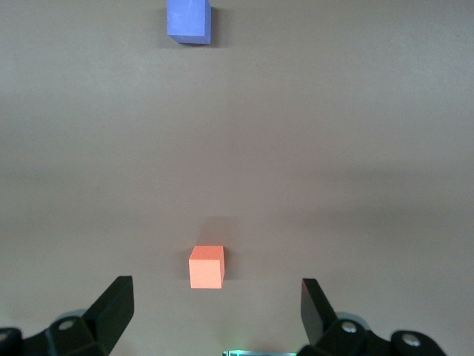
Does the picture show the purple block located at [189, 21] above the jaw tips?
Yes.
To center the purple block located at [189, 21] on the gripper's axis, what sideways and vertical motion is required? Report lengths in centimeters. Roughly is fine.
Go 6 centimeters left and 27 centimeters up.
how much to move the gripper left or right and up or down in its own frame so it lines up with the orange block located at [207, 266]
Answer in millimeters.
Shift 47 millimeters left and 153 millimeters down.
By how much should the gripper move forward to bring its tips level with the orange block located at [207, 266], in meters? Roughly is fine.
0.37 meters in the pointing direction.
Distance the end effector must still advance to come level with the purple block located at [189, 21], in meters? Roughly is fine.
0.31 meters more.
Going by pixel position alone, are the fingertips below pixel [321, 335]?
No.
